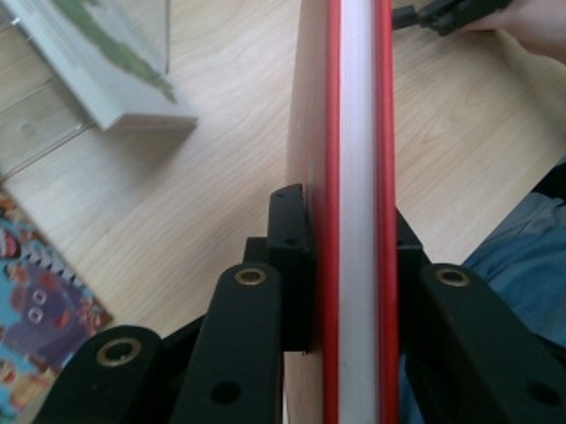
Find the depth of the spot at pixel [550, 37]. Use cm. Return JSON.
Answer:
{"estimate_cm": 36.9}
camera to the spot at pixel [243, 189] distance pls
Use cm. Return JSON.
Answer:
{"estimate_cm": 35.0}
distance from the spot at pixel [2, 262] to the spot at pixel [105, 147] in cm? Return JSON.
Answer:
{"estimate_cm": 11.7}
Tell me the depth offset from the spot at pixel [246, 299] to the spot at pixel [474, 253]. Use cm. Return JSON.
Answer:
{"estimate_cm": 36.5}
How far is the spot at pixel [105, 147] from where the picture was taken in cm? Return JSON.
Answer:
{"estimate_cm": 32.2}
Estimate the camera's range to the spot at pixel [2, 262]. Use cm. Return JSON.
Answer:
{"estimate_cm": 25.2}
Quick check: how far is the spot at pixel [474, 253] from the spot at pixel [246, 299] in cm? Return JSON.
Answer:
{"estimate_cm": 43.0}
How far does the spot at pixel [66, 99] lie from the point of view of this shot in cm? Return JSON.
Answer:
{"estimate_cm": 31.6}
